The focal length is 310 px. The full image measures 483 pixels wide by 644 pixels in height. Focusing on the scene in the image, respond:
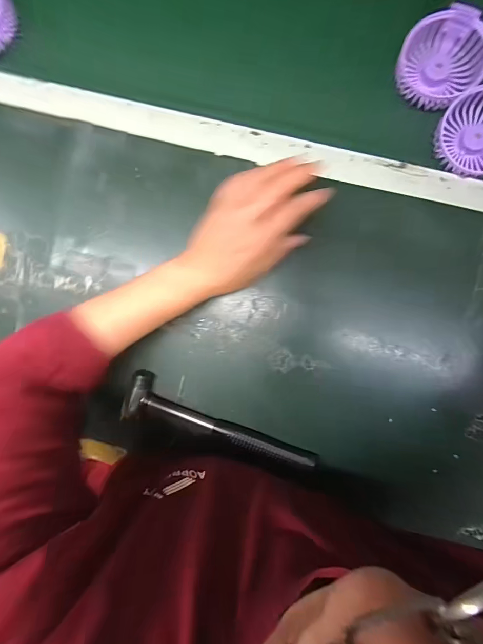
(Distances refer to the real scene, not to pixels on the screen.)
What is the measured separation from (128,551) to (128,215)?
1.106ft

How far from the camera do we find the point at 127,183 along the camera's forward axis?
1.231ft

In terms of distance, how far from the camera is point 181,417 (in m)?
0.373

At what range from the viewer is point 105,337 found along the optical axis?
12.13 inches

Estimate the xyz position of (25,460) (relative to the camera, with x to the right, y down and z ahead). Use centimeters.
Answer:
(-14.4, 9.3, 20.8)

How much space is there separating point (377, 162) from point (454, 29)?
0.170m

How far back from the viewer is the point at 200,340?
1.253ft

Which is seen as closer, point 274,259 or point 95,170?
point 274,259

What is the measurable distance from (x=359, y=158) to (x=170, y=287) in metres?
0.258

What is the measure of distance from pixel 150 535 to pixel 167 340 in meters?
0.218

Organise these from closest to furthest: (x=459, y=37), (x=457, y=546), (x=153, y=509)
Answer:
(x=153, y=509)
(x=457, y=546)
(x=459, y=37)

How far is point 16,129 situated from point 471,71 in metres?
0.536

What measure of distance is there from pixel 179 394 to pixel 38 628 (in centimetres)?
25.3

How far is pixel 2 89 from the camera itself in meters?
0.379

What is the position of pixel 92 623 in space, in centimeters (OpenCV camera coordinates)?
(-7.0, 14.2, 14.7)

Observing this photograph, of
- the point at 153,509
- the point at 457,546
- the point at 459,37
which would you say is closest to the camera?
the point at 153,509

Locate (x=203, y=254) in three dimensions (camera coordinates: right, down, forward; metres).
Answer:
(-0.039, -0.069, 0.315)

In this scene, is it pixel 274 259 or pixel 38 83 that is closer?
pixel 274 259

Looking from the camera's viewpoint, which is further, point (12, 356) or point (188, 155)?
point (188, 155)

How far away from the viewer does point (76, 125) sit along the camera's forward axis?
1.208 ft

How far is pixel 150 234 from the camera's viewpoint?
1.254 ft

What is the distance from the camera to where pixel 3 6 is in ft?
1.215

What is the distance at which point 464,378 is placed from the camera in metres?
0.355
